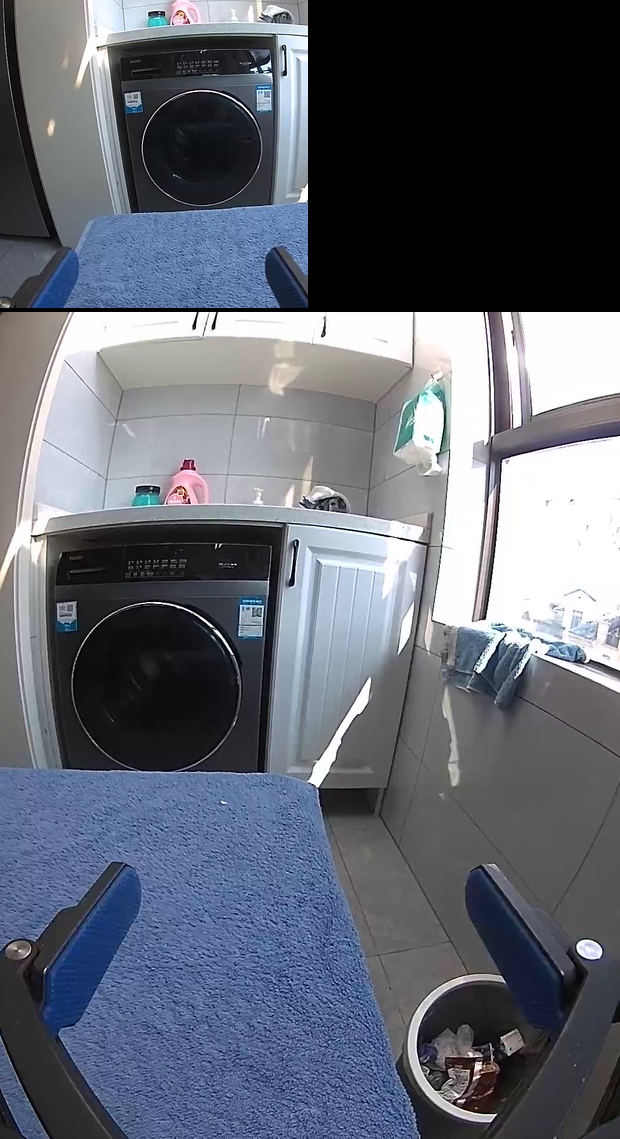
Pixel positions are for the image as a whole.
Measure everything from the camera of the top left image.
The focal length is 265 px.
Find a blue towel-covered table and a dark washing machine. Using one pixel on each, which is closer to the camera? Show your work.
Blue towel-covered table: pixel (198, 299), depth: about 34.0 cm
Dark washing machine: pixel (200, 140), depth: about 100.8 cm
Comparison: 34.0 < 100.8
Answer: blue towel-covered table
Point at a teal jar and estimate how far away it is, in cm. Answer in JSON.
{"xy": [157, 18], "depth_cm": 130.3}
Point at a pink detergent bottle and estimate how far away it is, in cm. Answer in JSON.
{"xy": [186, 10], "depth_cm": 128.0}
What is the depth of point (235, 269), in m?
0.385
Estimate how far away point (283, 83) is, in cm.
94.4
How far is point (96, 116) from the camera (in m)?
0.932
